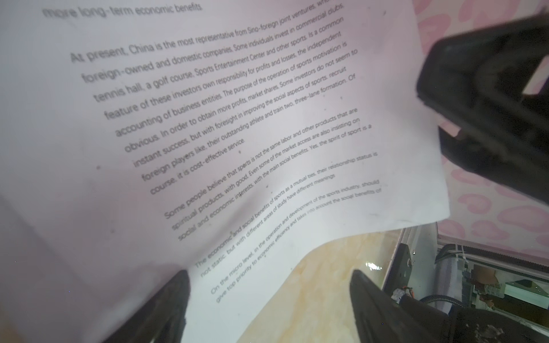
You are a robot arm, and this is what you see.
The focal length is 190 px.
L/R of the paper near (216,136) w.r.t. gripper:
Left.
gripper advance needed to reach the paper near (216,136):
37 mm.
